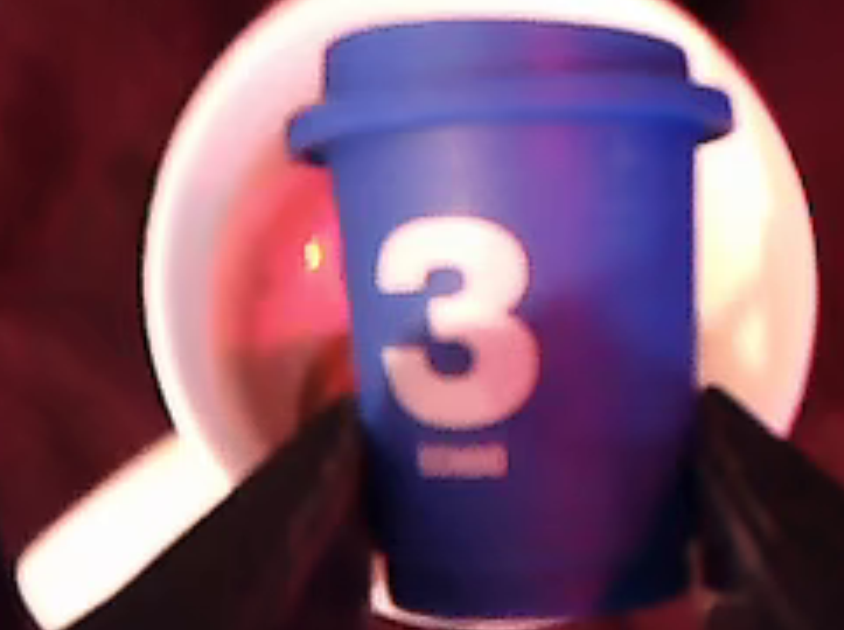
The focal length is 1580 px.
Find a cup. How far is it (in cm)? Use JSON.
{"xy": [509, 155], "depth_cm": 10.9}
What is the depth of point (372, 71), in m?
0.12
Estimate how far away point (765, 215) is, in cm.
19.8
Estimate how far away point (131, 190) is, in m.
0.26
